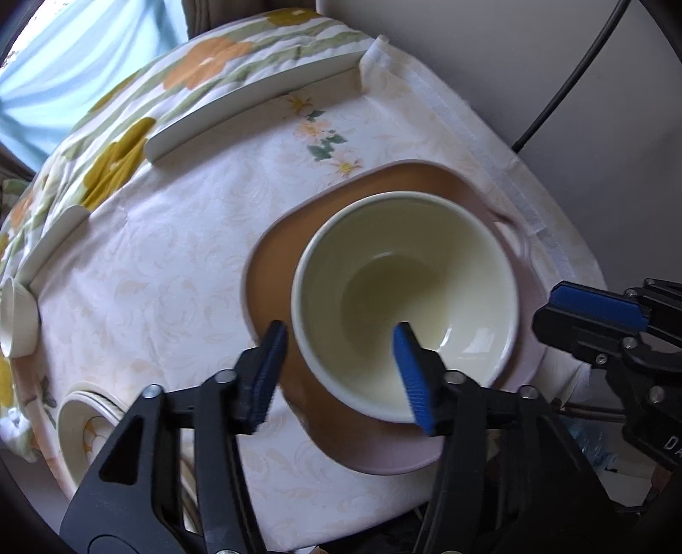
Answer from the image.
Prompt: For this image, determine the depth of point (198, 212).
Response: 22.9 centimeters

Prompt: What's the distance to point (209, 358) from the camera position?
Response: 18.6 centimeters

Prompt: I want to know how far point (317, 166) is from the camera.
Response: 24.5 centimeters

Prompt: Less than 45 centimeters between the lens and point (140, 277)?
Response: Yes

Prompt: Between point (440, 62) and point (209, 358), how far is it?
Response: 84.7 centimeters

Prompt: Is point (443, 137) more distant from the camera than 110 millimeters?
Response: Yes

